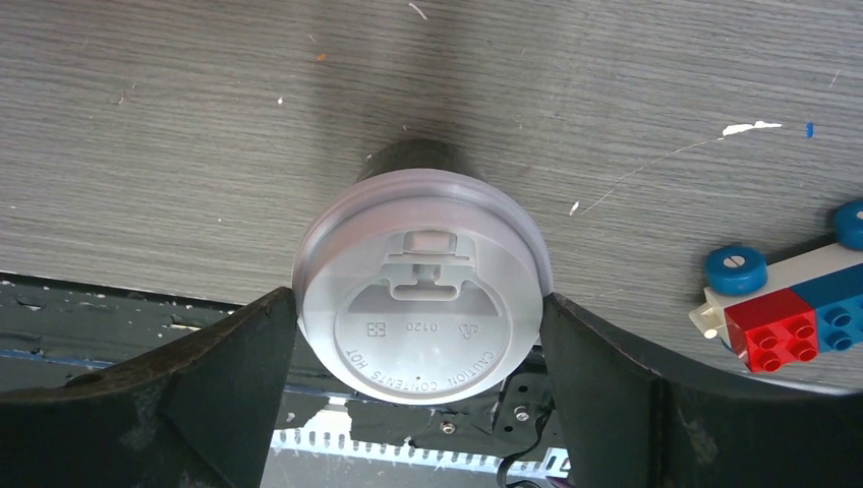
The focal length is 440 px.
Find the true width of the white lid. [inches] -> Around 3.0 in across.
